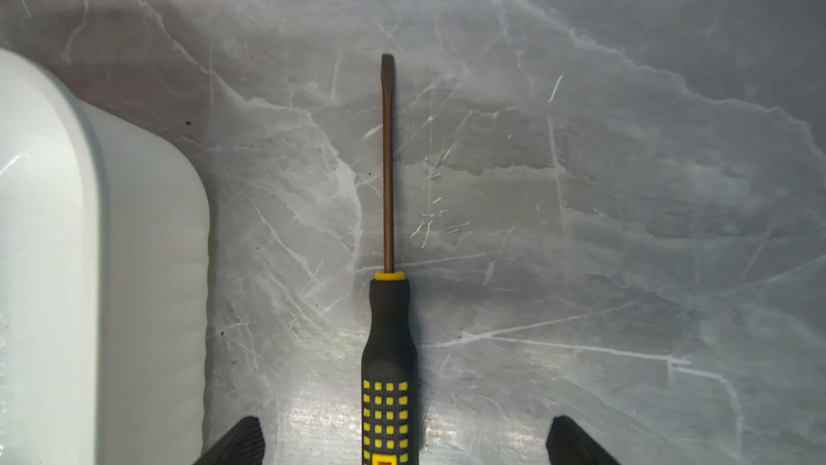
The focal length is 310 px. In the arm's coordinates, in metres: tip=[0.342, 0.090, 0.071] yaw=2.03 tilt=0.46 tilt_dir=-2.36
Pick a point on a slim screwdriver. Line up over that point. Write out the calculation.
Slim screwdriver: at (391, 420)
Spot straight below the gripper: (428, 365)
Offset right in the picture ≈ -0.012 m
Offset up in the picture ≈ -0.014 m
Picture right, in the arm's axes = (cos(yaw), sin(yaw)) = (cos(2.03), sin(2.03)) = (-0.443, 0.896)
Picture up, in the arm's axes = (-sin(yaw), cos(yaw)) = (-0.896, -0.443)
Move = offset right × picture right + offset up × picture up = -0.012 × (-0.443, 0.896) + (-0.014) × (-0.896, -0.443) = (0.018, -0.005) m
New position = tip + move = (0.342, 0.090) + (0.018, -0.005) = (0.360, 0.085) m
Distance to move = √(0.018² + (-0.005)²) = 0.019 m
Lined up to begin with (within 0.02 m)? 0.019 < 0.02, so yes
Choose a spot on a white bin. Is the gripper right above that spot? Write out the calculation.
White bin: at (95, 212)
Spot straight below the gripper: (428, 365)
Offset right in the picture ≈ -0.104 m
Offset up in the picture ≈ 0.065 m
Picture right, in the arm's axes = (cos(yaw), sin(yaw)) = (cos(2.03), sin(2.03)) = (-0.443, 0.896)
Picture up, in the arm's axes = (-sin(yaw), cos(yaw)) = (-0.896, -0.443)
Move = offset right × picture right + offset up × picture up = -0.104 × (-0.443, 0.896) + 0.065 × (-0.896, -0.443) = (-0.012, -0.122) m
New position = tip + move = (0.342, 0.090) + (-0.012, -0.122) = (0.330, -0.032) m
Distance to move = √((-0.012)² + (-0.122)²) = 0.123 m
Lined up (within 0.02 m)? 0.123 ≥ 0.02, so no
